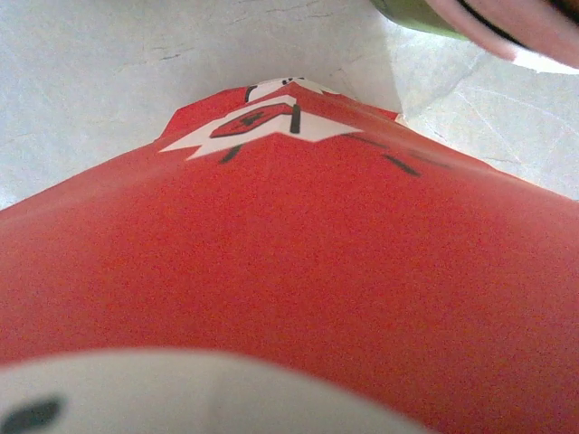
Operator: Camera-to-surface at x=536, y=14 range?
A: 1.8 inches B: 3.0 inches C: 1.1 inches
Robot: A: 1.8 inches
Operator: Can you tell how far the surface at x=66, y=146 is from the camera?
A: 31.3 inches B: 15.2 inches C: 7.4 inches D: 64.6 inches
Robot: C: 7.4 inches
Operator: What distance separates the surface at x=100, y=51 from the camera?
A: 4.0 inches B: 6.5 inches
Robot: B: 6.5 inches
